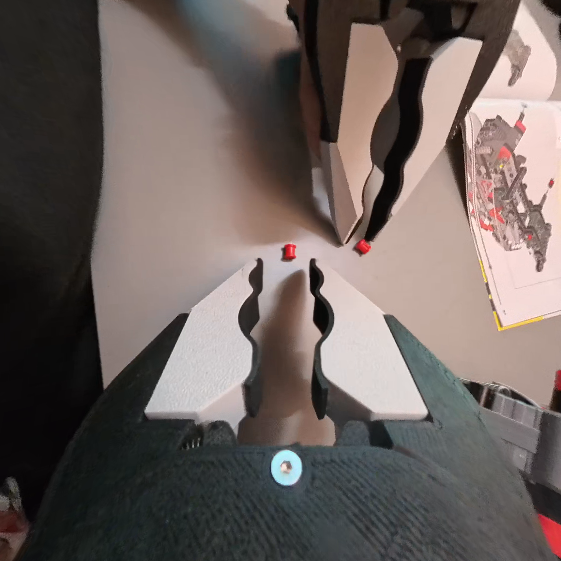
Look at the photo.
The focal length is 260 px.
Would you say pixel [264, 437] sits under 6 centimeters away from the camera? No
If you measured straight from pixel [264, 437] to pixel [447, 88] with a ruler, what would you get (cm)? Roughly 19.7 centimeters
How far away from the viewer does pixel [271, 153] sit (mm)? Roughly 172 millimeters
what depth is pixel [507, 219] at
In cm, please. Roughly 21.1 centimeters
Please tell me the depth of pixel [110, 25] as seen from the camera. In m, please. Roughly 0.161 meters
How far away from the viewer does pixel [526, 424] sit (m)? Roughly 0.090 meters
